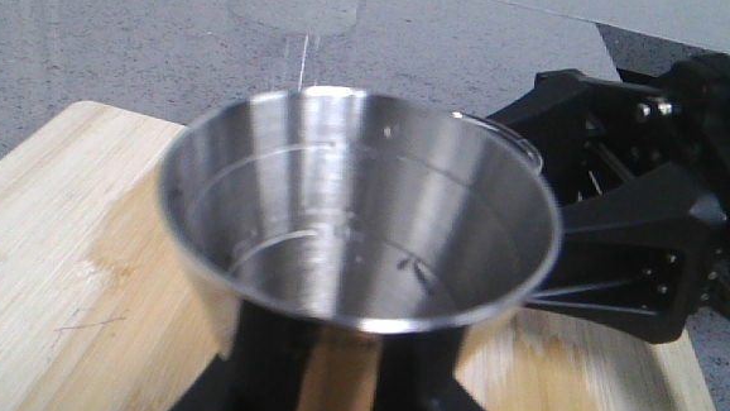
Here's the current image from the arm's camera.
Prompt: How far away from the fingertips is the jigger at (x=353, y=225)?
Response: My estimate: 3.3 cm.

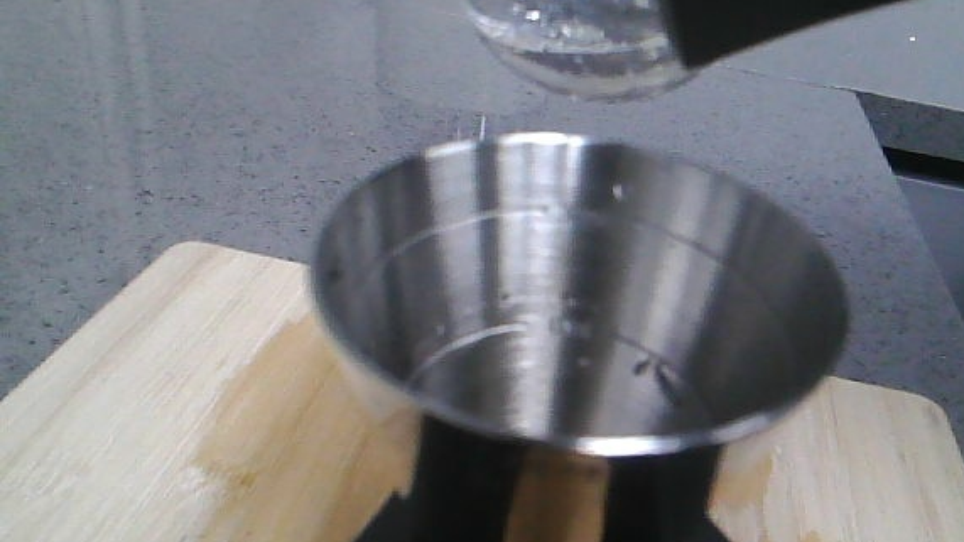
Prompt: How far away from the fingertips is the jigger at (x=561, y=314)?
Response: My estimate: 3.4 cm.

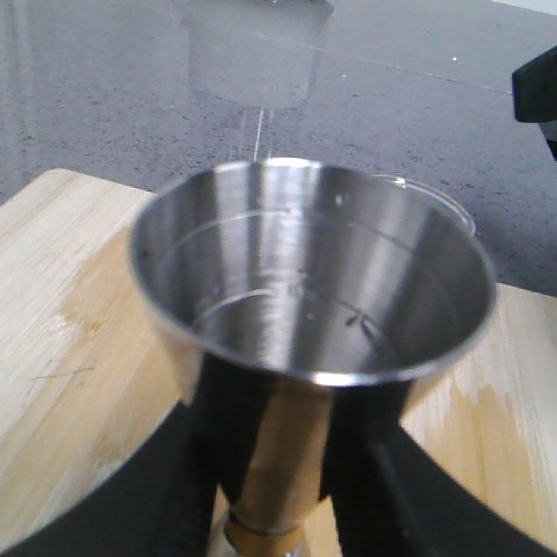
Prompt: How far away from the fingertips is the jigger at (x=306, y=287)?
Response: My estimate: 3.2 cm.

